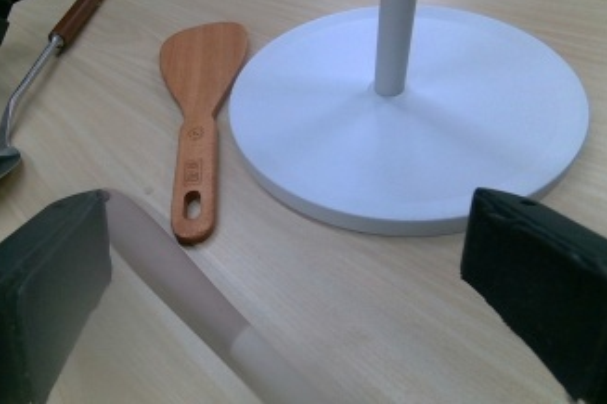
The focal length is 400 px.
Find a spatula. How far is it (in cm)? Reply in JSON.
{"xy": [203, 52], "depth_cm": 32.3}
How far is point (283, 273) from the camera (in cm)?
19.2
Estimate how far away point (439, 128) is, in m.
0.221
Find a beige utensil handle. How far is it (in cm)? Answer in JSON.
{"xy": [193, 201], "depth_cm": 22.8}
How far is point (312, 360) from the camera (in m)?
0.164
